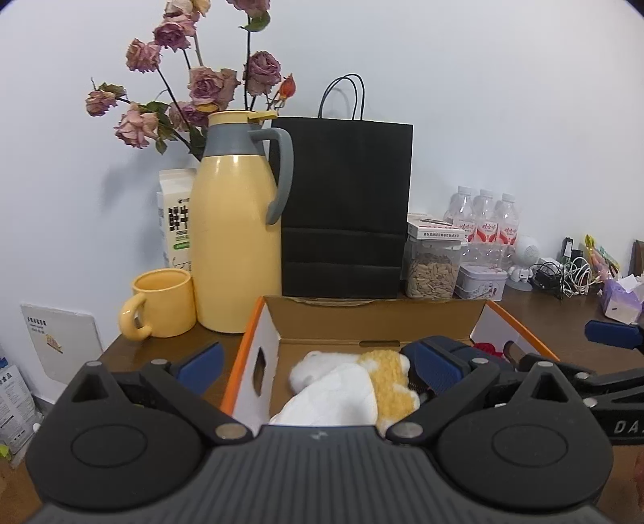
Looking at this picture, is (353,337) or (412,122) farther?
(412,122)

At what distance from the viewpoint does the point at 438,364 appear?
0.371ft

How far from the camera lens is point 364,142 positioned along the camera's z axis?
48.4 cm

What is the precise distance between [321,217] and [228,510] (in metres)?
0.506

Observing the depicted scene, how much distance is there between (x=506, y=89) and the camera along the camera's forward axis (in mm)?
534

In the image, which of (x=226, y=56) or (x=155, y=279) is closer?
(x=155, y=279)

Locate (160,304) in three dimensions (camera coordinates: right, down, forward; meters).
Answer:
(-0.221, 0.049, 0.372)

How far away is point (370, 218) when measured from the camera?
52.2 centimetres

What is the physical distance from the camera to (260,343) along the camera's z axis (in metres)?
0.314

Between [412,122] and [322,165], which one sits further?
[412,122]

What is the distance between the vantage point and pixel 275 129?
0.342m

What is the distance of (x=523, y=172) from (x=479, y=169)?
0.469 feet

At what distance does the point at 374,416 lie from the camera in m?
0.214

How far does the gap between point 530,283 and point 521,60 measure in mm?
597

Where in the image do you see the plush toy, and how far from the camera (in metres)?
[346,383], 0.248 metres

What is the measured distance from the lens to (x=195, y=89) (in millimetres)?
349

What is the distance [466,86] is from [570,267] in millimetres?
544

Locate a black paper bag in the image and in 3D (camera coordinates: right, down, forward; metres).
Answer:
(346, 206), at (0.046, -0.110, 0.518)

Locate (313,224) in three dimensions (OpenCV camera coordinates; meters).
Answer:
(-0.012, -0.079, 0.529)
